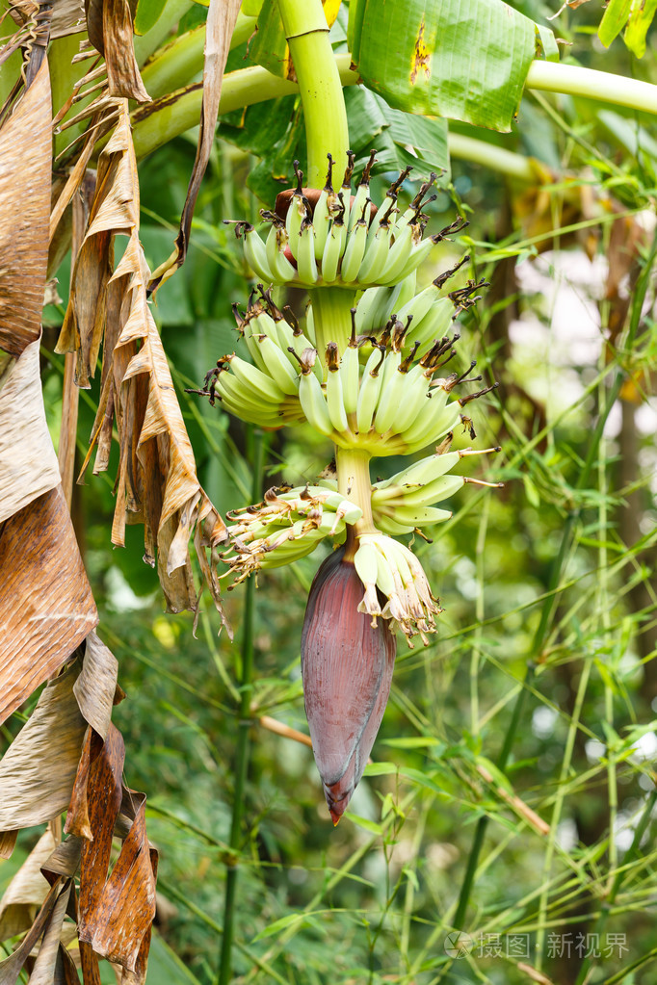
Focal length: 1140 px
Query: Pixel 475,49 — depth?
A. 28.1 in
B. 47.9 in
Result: B
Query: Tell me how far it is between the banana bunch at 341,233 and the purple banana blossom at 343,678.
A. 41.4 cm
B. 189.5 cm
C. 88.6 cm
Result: A
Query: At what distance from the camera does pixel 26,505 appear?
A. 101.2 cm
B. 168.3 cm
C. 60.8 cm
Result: A
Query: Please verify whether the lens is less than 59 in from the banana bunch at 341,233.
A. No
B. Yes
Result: B
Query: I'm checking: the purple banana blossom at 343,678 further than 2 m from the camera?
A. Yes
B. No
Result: B
